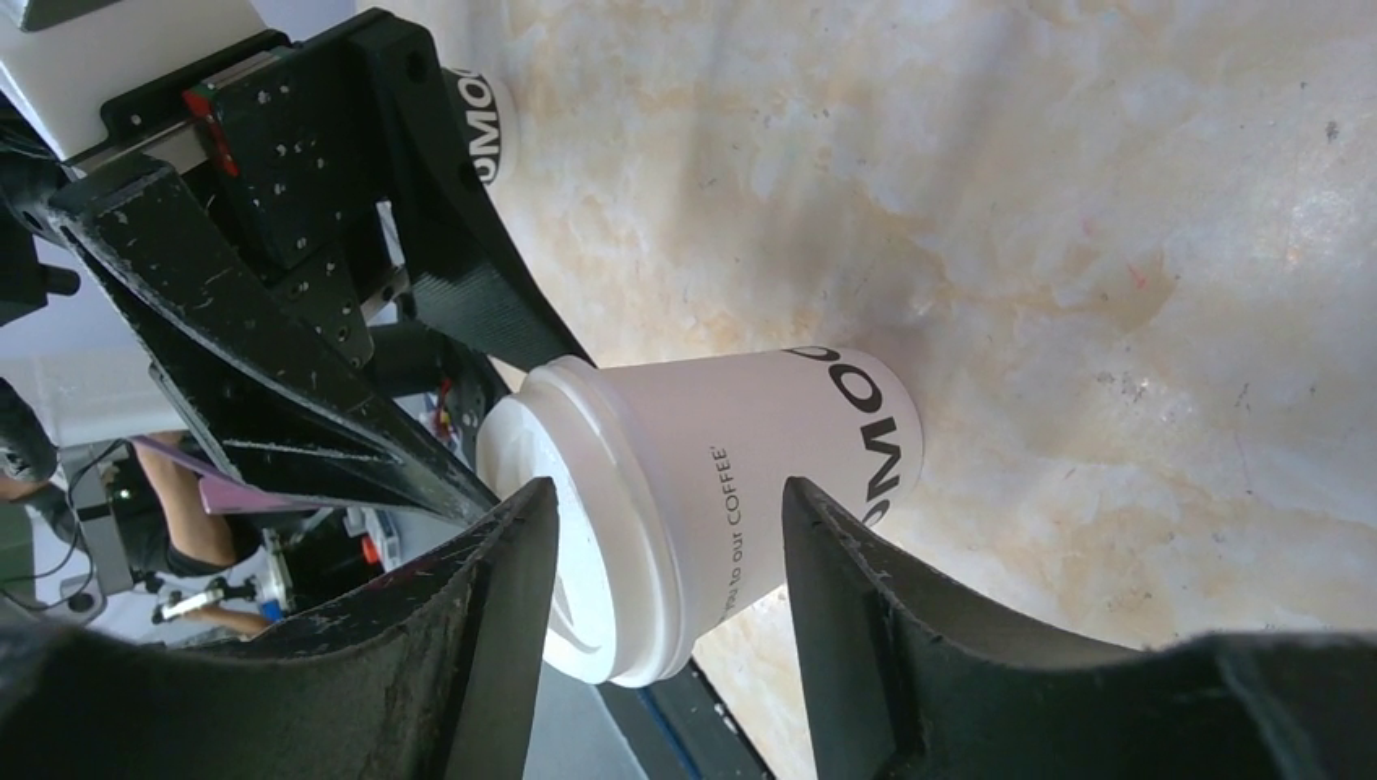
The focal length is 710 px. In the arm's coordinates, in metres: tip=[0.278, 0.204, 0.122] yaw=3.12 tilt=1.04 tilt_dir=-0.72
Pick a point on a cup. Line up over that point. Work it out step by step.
Cup: at (731, 472)
Where the gripper would land: (962, 401)
Offset right in the image ≈ -0.008 m
Offset up in the image ≈ -0.004 m
Image right, in the arm's axes = (cos(yaw), sin(yaw)) = (cos(3.12), sin(3.12)) = (-1.000, 0.022)
Image up, in the arm's axes = (-sin(yaw), cos(yaw)) = (-0.022, -1.000)
Move = offset right × image right + offset up × image up = -0.008 × (-1.000, 0.022) + (-0.004) × (-0.022, -1.000) = (0.008, 0.004) m
New position = tip + move = (0.278, 0.204) + (0.008, 0.004) = (0.286, 0.208) m
Distance to move = √(0.008² + 0.004²) = 0.009 m
Lined up before moving (within 0.02 m)? 0.009 < 0.02, so yes
